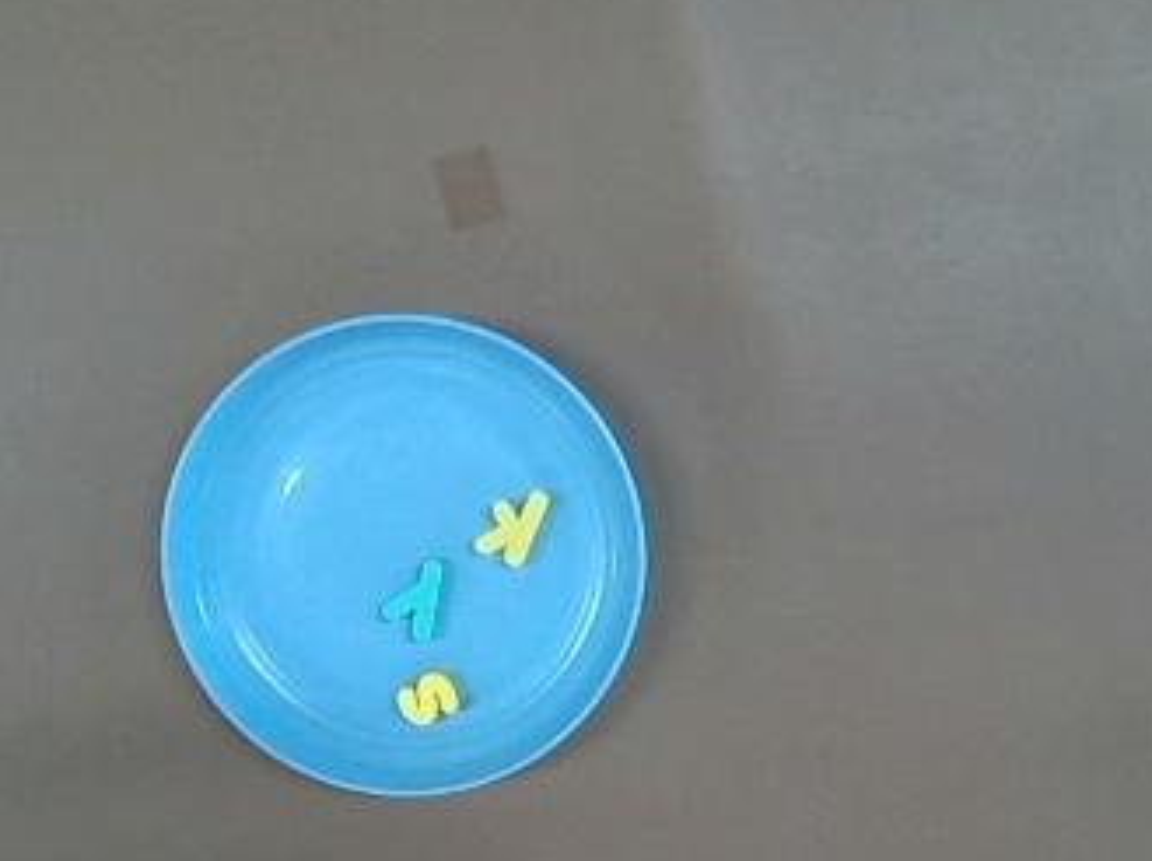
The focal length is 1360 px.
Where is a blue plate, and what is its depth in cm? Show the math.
Location: (358, 460)
Endpoints: (162, 556), (646, 556)
Apparent size = 646 - 162 = 484 px
Actual size ≈ 19.7 cm
Distance = focal length × actual size / apparent size = 1360 × 19.7 / 484 = 55.4 cm
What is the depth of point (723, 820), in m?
0.592
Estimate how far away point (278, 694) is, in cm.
57.6
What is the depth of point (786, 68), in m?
0.549
